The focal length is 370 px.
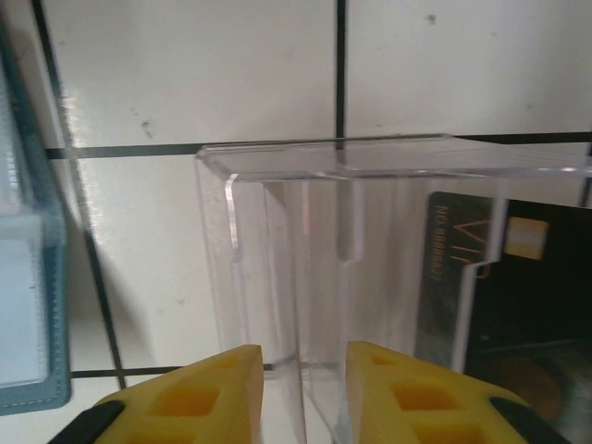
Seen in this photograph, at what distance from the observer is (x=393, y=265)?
5.63 inches

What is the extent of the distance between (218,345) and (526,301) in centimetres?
12.2

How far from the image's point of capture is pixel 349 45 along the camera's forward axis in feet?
0.41

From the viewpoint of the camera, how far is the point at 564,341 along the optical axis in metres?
0.10

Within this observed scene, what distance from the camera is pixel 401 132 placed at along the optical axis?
13.6 centimetres

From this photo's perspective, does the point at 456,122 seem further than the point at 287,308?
No

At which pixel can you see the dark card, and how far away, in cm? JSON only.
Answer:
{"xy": [532, 288], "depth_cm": 9.9}

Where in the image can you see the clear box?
(370, 153)

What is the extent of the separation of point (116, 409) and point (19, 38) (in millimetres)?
127

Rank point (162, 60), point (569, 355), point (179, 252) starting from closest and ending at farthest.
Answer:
point (569, 355) < point (162, 60) < point (179, 252)

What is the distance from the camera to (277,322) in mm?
159

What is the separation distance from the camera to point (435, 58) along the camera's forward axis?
5.04 inches

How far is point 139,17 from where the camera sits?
120mm

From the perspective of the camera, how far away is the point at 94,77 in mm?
126

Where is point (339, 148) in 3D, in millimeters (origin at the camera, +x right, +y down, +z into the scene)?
(17, -29, 136)

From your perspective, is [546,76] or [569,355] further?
[546,76]

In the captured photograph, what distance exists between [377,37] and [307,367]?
138 millimetres

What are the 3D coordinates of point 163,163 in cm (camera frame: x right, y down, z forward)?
(-5.0, -2.3, 13.6)

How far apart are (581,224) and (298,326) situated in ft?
0.35
